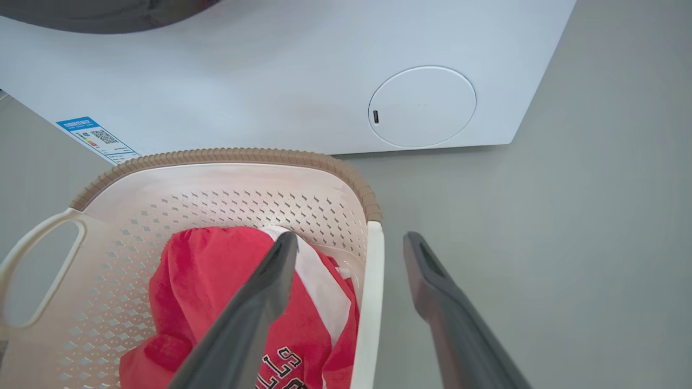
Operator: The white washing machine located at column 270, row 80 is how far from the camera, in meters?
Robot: About 0.287 meters.
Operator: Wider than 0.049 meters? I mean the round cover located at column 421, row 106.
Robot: yes
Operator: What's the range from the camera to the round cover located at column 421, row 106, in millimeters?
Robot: The round cover located at column 421, row 106 sits about 301 millimeters away.
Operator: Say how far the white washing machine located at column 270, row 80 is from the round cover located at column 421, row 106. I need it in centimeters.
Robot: Best guess: 17.0 centimeters.
